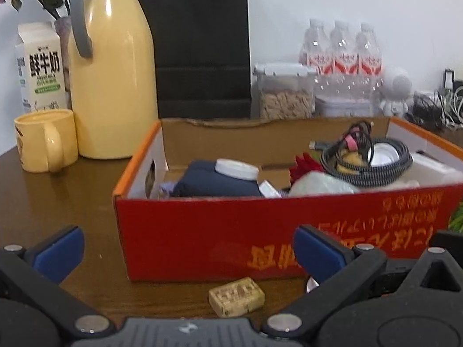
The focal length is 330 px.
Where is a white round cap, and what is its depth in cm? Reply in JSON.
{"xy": [229, 167], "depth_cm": 29.0}
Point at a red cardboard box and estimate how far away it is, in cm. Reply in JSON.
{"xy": [175, 238], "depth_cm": 21.0}
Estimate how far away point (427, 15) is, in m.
0.63
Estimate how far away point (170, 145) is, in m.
0.43
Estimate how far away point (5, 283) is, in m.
0.08
